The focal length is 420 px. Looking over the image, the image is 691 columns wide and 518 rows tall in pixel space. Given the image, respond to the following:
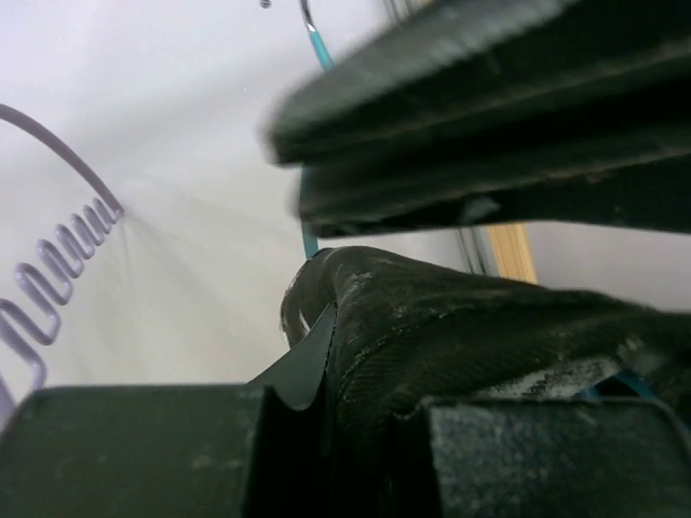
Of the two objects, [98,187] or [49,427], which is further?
[98,187]

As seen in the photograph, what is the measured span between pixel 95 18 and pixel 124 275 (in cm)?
27.9

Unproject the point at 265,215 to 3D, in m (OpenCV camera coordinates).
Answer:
(-0.117, -0.060, 0.573)

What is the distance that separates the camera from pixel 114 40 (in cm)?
45.0

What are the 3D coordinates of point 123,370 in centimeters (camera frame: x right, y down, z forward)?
(-28.3, 13.8, 52.0)

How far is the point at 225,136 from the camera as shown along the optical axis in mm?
527

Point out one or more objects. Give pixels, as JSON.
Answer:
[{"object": "trousers", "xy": [486, 335]}]

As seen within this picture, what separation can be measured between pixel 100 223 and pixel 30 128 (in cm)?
11.5

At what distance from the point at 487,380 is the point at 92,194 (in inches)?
20.36

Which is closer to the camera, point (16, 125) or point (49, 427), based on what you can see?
point (49, 427)

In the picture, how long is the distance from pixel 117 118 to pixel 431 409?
53.7 centimetres

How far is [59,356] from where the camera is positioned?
483 mm

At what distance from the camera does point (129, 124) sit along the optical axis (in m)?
0.473

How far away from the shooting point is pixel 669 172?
0.138 feet

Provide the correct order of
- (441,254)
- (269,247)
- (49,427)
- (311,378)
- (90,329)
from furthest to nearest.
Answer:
(441,254), (269,247), (90,329), (311,378), (49,427)

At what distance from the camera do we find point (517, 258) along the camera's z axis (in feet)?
1.661

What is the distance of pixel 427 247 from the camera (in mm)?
714

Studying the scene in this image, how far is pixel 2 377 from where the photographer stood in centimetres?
45.9
